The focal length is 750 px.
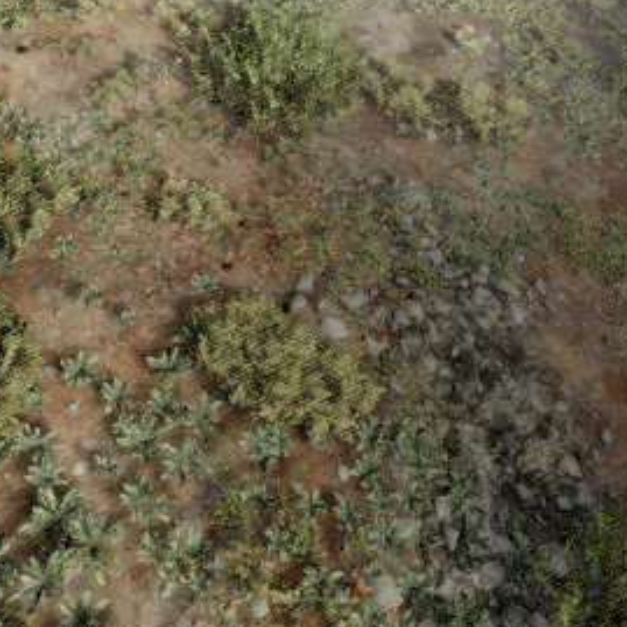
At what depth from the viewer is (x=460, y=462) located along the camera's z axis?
6.51 m

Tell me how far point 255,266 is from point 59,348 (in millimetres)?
1892

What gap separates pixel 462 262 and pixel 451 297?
45 cm

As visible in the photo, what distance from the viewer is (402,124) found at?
8.80 metres

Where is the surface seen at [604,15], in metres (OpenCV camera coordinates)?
(4.94, -5.03, 11.86)

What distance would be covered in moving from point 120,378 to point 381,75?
17.6 feet

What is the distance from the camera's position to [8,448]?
553cm

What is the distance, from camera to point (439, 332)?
7.25m

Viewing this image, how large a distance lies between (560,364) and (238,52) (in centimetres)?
503

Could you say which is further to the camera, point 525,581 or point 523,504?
point 523,504

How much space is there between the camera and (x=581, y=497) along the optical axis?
663 cm

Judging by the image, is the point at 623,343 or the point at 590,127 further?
the point at 590,127

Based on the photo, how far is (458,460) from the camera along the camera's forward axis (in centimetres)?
652

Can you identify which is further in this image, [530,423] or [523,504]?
[530,423]

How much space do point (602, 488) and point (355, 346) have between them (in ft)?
7.78

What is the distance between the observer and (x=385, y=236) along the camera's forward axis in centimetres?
774

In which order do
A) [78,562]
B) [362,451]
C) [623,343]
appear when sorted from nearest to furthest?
[78,562]
[362,451]
[623,343]

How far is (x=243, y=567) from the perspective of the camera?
18.4 feet

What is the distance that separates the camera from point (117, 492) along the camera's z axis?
561cm

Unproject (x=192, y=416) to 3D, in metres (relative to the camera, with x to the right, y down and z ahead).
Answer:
(-0.93, 0.71, 6.02)

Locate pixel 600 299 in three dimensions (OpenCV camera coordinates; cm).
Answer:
(303, -22, 812)

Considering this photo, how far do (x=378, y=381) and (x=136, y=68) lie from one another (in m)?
4.25

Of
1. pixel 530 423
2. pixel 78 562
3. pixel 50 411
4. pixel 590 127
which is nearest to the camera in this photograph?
pixel 78 562
